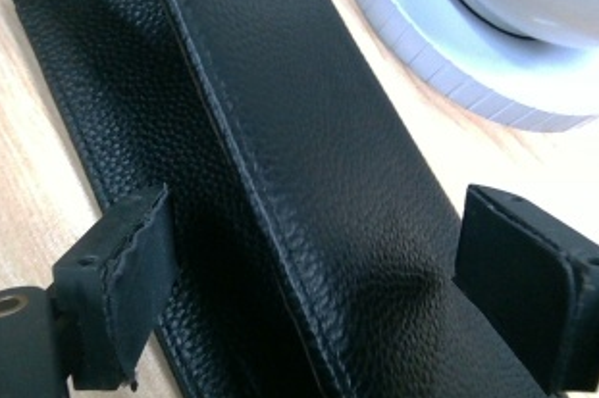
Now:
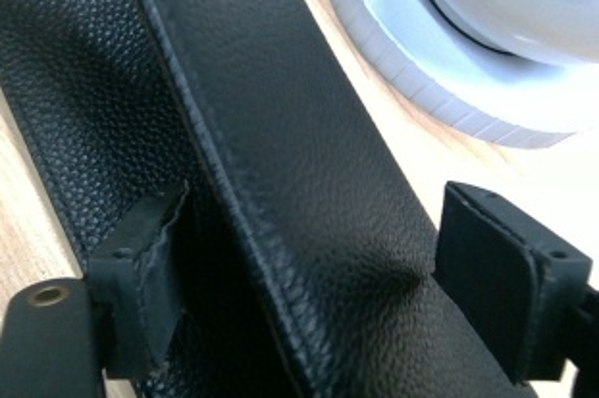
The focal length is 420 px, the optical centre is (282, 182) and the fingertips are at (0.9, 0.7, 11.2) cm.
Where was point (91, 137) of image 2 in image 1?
[123, 110]
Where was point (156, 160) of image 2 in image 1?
[185, 133]
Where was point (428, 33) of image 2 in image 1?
[446, 17]
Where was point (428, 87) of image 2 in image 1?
[445, 69]
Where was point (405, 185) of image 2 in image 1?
[428, 175]
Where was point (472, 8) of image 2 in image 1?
out of view
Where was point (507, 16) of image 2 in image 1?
out of view
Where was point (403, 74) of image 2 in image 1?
[420, 56]
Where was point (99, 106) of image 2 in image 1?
[130, 81]
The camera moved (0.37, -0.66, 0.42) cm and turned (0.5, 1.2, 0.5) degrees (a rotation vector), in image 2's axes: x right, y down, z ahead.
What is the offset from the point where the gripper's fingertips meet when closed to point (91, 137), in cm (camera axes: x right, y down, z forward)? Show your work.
Same point in image 1: (123, 110)
Lens distortion: small
Corrected for the turn = (123, 110) rotated by (-0.5, -1.2, -0.5) degrees = (112, 115)
Disparity in y = 115 − 137 = -22 px
Pixels from centre = 115 − 182 = -67 px
Depth = (focal length × move down − pixels from centre × move ahead) / disparity = (420 × (-0.66) − (-67) × 0.42) / (-22) = (-277.2 − (-28.14)) / (-22) = -249.06 / (-22) = 11.3 cm
Right of the camera = (x − centre x) × depth / focal length = (91 − 282) × 11.3 / 420 = -5.1 cm
Down from the camera = (y − centre y) × depth / focal length = (137 − 182) × 11.3 / 420 = -1.2 cm
From the fingertips = (right, down, depth) − fingertips = (-5.1, -1.2, 11.3) − (0.9, 0.7, 11.2) = (-6.0, -1.9, 0.1) cm
Would closing now pinch that exact spot? no
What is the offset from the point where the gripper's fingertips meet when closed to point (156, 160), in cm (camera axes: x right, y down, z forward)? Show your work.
Same point in image 1: (185, 133)
Lens distortion: small
Corrected for the turn = (185, 133) rotated by (-0.5, -1.2, -0.5) degrees = (175, 137)
Disparity in y = 137 − 160 = -23 px
Pixels from centre = 137 − 182 = -45 px
Depth = (focal length × move down − pixels from centre × move ahead) / disparity = (420 × (-0.66) − (-45) × 0.42) / (-23) = (-277.2 − (-18.9)) / (-23) = -258.3 / (-23) = 11.2 cm
Right of the camera = (x − centre x) × depth / focal length = (156 − 282) × 11.2 / 420 = -3.4 cm
Down from the camera = (y − centre y) × depth / focal length = (160 − 182) × 11.2 / 420 = -0.6 cm
From the fingertips = (right, down, depth) − fingertips = (-3.4, -0.6, 11.2) − (0.9, 0.7, 11.2) = (-4.3, -1.3, 0.0) cm
Would closing now pinch that exact spot? maybe
